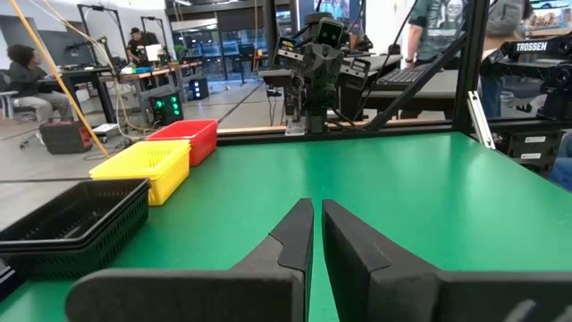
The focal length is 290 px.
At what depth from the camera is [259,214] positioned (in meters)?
0.436

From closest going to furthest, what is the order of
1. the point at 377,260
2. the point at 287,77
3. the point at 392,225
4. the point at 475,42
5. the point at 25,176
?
the point at 377,260 < the point at 392,225 < the point at 475,42 < the point at 287,77 < the point at 25,176

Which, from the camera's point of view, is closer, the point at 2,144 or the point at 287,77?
the point at 287,77

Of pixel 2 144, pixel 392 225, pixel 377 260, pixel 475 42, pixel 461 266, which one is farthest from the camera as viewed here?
pixel 2 144

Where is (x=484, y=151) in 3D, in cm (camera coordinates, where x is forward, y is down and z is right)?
(58.8, -2.5, 40.3)

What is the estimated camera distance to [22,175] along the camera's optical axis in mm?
2956

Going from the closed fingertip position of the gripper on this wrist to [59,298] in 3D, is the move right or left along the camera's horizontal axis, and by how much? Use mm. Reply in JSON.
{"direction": "left", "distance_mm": 254}

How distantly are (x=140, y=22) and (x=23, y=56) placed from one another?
5.461ft

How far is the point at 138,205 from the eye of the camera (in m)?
0.409

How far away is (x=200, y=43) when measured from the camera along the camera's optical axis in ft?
15.806

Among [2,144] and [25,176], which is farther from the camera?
[2,144]

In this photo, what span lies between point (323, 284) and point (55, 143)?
429.1 cm

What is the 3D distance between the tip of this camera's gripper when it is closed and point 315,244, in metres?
0.262

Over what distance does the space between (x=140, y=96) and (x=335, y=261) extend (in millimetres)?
4778

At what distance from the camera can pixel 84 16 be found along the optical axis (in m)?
3.906

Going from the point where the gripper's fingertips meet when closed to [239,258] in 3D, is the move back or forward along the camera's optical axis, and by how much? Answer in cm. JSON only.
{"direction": "forward", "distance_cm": 23.7}

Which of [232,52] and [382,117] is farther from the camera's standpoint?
[232,52]

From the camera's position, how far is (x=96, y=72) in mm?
3599

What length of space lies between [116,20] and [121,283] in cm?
524.2

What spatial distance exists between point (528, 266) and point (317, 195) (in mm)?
275

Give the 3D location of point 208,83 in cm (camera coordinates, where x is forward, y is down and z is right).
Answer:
(507.7, -140.6, -140.1)

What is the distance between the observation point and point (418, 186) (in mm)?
478

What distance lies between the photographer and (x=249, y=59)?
497.9 cm

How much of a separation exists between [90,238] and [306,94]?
1.775ft

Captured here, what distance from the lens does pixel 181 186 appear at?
551mm

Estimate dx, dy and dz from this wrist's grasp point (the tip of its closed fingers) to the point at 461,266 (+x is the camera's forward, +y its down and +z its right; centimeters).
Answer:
(19.5, 9.0, 17.4)

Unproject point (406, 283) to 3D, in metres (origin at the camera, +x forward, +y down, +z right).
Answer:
(0.042, 0.017, 0.017)
